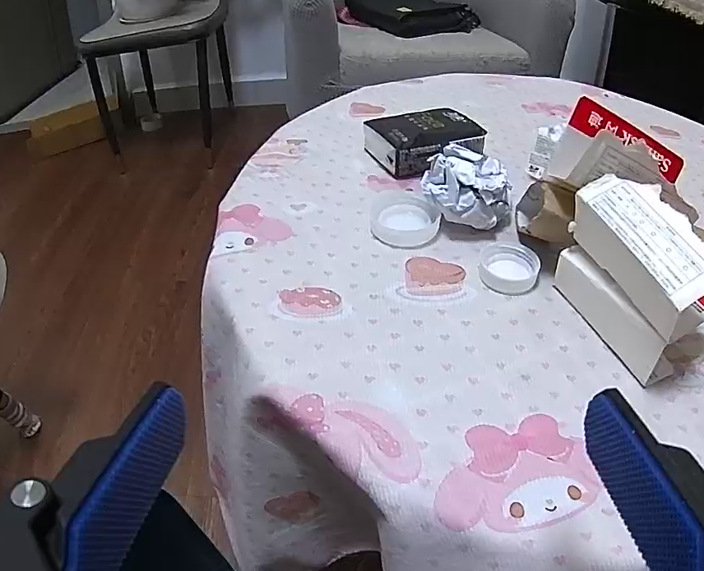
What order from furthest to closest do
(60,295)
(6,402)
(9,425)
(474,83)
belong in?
(60,295) > (9,425) > (6,402) > (474,83)

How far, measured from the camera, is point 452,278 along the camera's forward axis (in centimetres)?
24.8

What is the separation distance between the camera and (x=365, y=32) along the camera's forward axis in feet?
3.93

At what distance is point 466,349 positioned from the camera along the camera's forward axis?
21.3cm

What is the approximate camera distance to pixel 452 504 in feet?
0.52

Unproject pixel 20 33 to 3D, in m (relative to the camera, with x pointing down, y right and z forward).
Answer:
(-1.201, -1.678, 1.874)

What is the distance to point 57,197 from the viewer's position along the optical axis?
1321 mm

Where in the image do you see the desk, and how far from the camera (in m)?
(386, 361), 0.210 m

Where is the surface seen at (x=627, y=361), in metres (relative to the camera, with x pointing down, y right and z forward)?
(0.036, 0.120, 0.197)

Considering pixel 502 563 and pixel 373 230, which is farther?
pixel 373 230

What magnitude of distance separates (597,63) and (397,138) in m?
1.50

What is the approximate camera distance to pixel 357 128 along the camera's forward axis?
14.96 inches

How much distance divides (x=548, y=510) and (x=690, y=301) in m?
0.09

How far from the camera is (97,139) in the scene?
158.0cm

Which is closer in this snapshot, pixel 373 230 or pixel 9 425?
pixel 373 230

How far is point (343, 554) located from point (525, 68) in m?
1.16

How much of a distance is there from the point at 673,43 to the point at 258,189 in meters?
1.63

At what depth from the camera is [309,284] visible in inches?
9.71
